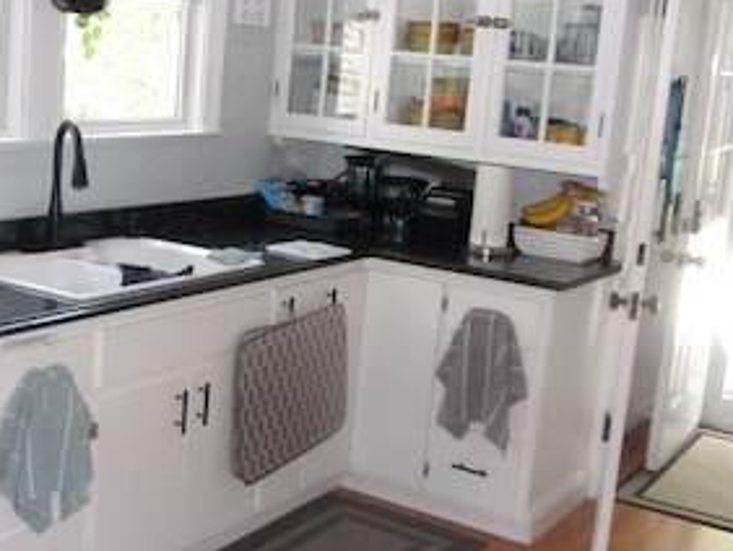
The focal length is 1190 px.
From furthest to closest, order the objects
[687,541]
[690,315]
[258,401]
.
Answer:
[690,315], [687,541], [258,401]

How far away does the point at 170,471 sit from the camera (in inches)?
128

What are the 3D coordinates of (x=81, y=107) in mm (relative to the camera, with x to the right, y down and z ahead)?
(-898, -530, 3667)

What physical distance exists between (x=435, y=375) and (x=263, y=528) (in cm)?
76

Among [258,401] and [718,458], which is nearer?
[258,401]

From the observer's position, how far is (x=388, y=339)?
13.3 ft

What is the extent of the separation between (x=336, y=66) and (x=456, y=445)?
1.46 metres

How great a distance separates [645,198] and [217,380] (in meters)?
1.35

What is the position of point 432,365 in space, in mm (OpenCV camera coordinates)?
(213, 297, 3994)

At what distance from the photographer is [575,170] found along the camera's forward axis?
403cm

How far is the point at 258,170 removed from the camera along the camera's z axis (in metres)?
4.49

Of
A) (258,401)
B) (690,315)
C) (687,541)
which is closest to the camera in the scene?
(258,401)

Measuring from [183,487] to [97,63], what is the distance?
1.37 m

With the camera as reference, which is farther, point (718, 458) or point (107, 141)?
point (718, 458)

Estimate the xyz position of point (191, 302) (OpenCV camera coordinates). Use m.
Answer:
(-0.48, 0.07, 3.19)

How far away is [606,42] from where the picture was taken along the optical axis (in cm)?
393

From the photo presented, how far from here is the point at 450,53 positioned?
4186 mm

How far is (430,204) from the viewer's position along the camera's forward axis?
440 cm

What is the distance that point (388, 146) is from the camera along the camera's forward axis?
4.33 metres

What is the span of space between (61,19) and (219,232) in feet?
3.38

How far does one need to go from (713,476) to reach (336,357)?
1829mm

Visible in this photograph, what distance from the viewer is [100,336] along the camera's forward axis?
2.89m

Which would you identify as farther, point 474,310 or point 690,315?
point 690,315
